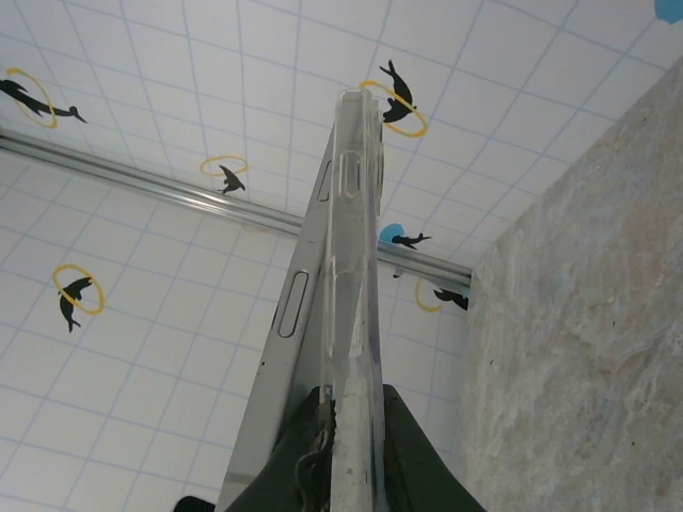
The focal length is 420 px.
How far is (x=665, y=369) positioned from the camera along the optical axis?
30.0 centimetres

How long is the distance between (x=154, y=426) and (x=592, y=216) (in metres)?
0.671

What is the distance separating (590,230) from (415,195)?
0.289 metres

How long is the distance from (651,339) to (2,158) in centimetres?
103.9

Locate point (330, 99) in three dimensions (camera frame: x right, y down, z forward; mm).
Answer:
(-20, -208, 552)

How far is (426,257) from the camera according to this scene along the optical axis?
0.822 m

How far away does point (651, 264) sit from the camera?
13.49 inches

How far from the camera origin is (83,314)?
697 mm

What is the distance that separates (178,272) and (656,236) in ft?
2.294

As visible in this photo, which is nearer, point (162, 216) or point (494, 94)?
point (494, 94)

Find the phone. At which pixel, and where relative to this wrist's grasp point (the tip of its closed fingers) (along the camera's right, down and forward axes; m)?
(297, 304), offset (-0.015, -0.022, 0.013)

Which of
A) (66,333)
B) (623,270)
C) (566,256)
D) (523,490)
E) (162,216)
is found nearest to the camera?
(623,270)

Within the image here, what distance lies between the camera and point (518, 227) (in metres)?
0.632

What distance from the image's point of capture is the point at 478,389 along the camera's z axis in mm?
597

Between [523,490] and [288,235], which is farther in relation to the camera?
[288,235]

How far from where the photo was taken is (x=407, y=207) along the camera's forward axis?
710mm

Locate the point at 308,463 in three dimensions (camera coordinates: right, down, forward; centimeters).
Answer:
(-0.5, 3.1, 6.2)

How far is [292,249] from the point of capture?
817 millimetres
